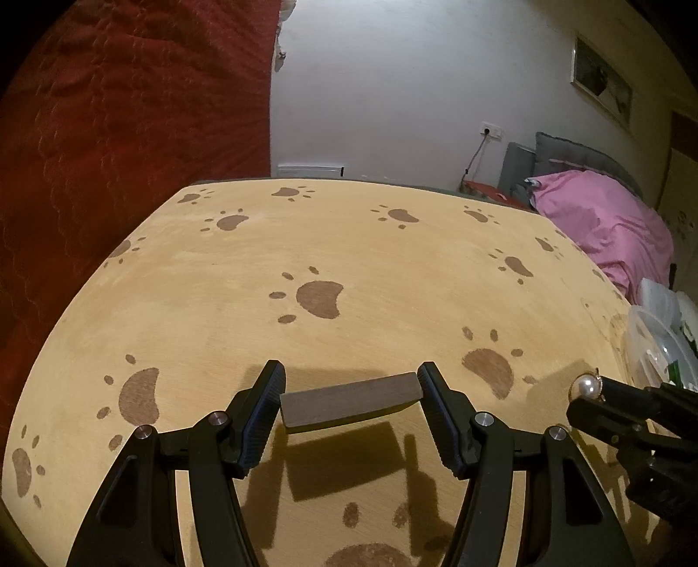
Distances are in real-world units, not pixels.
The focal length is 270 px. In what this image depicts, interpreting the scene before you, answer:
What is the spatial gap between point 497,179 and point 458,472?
2008mm

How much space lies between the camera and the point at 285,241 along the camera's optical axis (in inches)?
10.77

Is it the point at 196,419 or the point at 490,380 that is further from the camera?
the point at 490,380

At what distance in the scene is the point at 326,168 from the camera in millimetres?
1517

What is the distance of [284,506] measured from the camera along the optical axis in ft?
0.325

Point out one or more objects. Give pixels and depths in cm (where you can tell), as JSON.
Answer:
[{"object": "counter", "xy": [349, 262], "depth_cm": 25.4}, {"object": "bed", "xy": [602, 218]}, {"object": "red curtain", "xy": [131, 131]}]

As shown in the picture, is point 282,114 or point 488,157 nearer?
point 282,114

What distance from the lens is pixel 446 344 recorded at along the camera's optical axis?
188 mm

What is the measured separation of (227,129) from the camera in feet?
2.137

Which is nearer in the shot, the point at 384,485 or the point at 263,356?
the point at 384,485

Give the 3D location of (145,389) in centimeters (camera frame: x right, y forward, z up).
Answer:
(-13.3, 13.1, -6.1)

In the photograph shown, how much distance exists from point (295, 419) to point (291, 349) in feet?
0.280

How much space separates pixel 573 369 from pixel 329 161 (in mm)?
1630

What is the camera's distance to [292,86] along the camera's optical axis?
1.170m

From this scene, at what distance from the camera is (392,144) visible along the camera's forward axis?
1443mm

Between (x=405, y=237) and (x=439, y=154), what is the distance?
5.021 feet

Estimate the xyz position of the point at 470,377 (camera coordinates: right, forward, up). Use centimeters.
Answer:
(8.3, 16.7, -5.6)

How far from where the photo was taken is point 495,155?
145.9 cm
